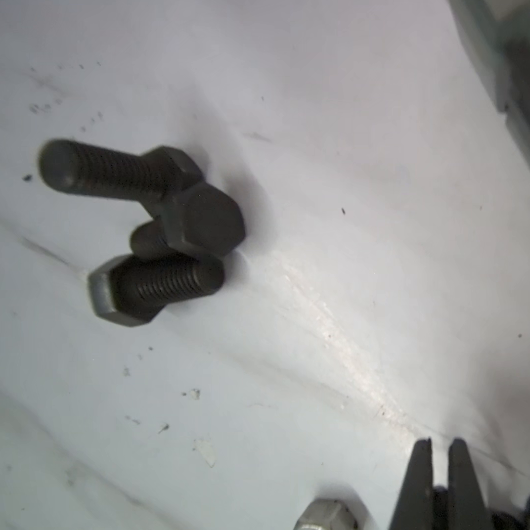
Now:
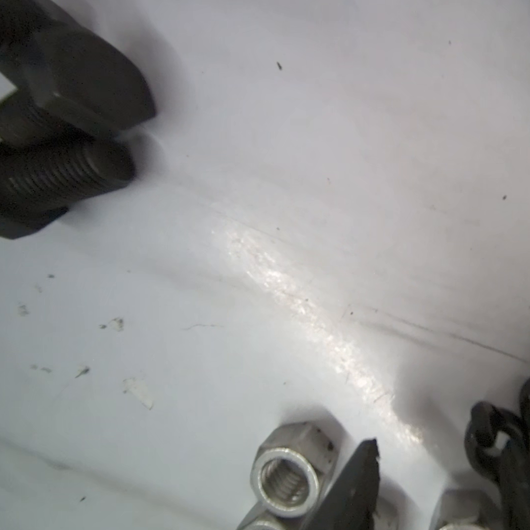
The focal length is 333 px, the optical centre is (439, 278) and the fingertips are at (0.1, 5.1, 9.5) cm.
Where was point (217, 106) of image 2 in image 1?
[293, 236]
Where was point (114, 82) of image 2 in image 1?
[222, 222]
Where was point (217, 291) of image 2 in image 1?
[275, 379]
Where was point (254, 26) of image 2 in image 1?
[328, 179]
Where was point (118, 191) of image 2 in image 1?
[211, 295]
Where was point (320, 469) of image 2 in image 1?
out of view
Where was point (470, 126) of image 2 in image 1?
[494, 275]
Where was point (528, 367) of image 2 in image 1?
out of view
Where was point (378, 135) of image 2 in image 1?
[417, 272]
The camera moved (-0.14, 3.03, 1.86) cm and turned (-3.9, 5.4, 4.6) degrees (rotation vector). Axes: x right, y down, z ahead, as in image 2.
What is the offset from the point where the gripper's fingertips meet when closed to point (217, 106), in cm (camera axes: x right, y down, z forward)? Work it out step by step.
Match in image 1: (293, 236)
Lens distortion: small
Without the rotation = (293, 236) rotated by (3.9, -5.4, -4.6) degrees = (248, 224)
Shift in y = 224 - 106 = 118 px
Pixels from centre = 224 - 278 = -54 px
Depth = (focal length * move down - pixels from centre * move ahead) / shift = (333 * 3.03 - (-54) * 1.86) / 118 = (1008.99 - (-100.44)) / 118 = 1109.43 / 118 = 9.4 cm
Right of the camera: about -6.3 cm
Down from the camera: about -4.5 cm
Offset = (right, down, depth) - fingertips = (-6.3, -4.5, 9.4) - (0.1, 5.1, 9.5) = (-6.4, -9.6, -0.1) cm
Is that point where the fingertips would close? no
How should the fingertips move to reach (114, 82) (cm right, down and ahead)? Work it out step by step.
Match in image 1: (222, 222)
Lens distortion: small
Without the rotation = (222, 222) rotated by (3.9, -5.4, -4.6) degrees = (166, 214)
Shift in y = 214 - 82 = 132 px
Pixels from centre = 214 - 278 = -64 px
Depth = (focal length * move down - pixels from centre * move ahead) / shift = (333 * 3.03 - (-64) * 1.86) / 132 = (1008.99 - (-119.04)) / 132 = 1128.03 / 132 = 8.5 cm
Right of the camera: about -8.3 cm
Down from the camera: about -4.7 cm
Offset = (right, down, depth) - fingertips = (-8.3, -4.7, 8.5) - (0.1, 5.1, 9.5) = (-8.4, -9.8, -1.0) cm
Is that point where the fingertips would close? no
